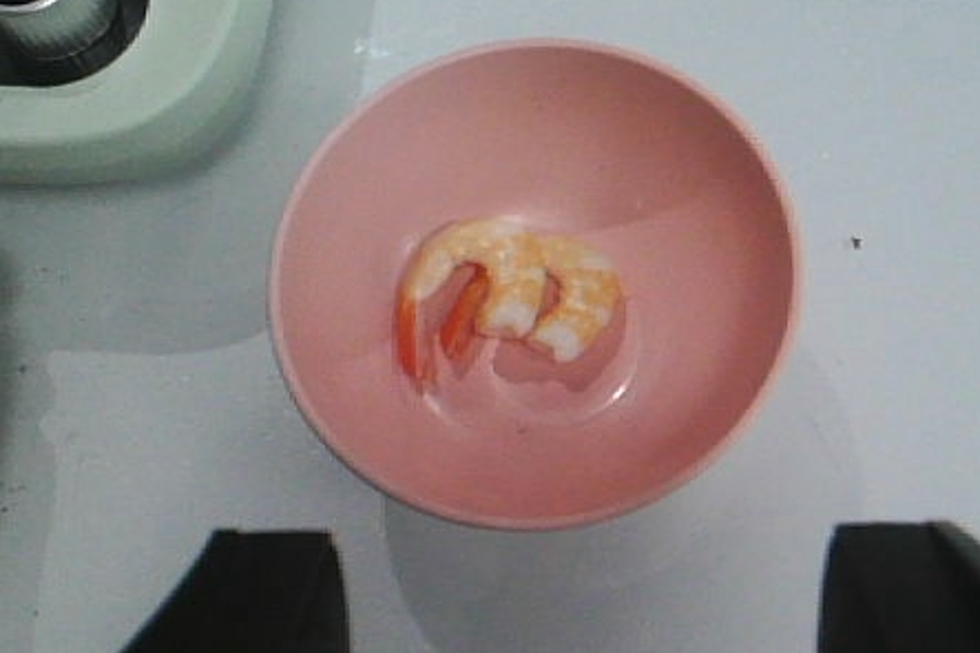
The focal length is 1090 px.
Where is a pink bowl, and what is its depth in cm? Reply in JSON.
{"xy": [589, 140], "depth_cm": 31.7}
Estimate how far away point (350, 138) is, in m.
0.295
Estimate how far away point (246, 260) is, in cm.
34.6
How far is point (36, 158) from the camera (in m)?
0.306
